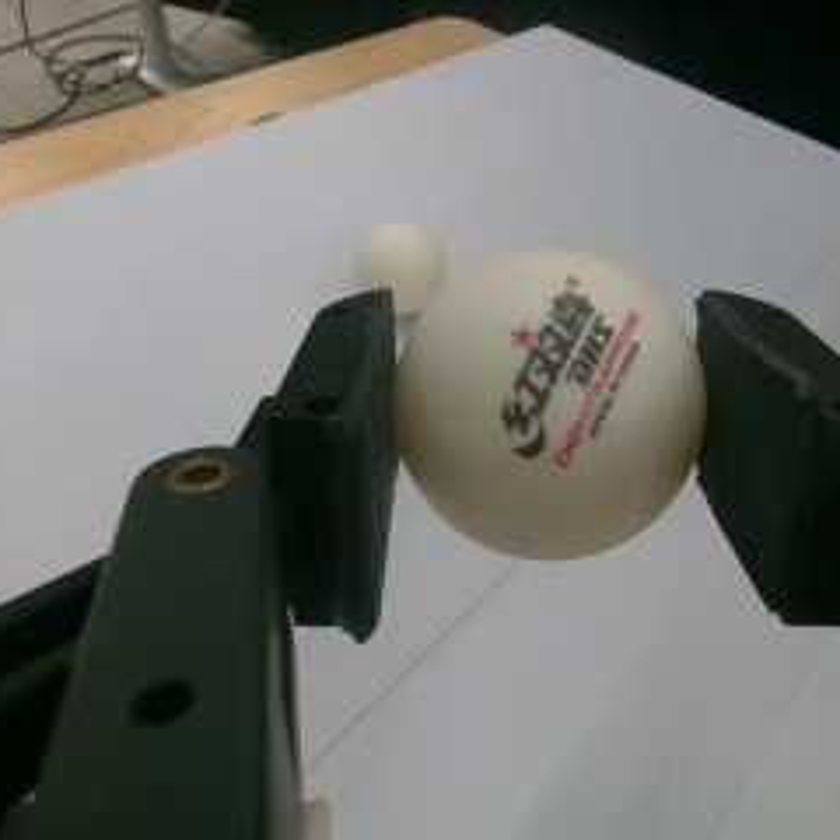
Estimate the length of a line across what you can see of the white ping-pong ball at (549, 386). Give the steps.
Actual size ≈ 4.3 cm
Edges: (549, 253), (549, 558)
Size in the image = 558 − 253 = 305 px
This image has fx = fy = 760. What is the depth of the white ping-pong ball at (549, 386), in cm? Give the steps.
Distance from the camera = focal length × actual size ÷ size in the image = 760 × 4.3 ÷ 305 = 10.7 cm
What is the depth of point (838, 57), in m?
1.034
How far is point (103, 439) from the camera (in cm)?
27.0
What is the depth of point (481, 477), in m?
0.102
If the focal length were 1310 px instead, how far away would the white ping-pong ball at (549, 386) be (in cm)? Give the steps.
Distance from the camera = focal length × actual size ÷ size in the image = 1310 × 4.3 ÷ 305 = 18.5 cm
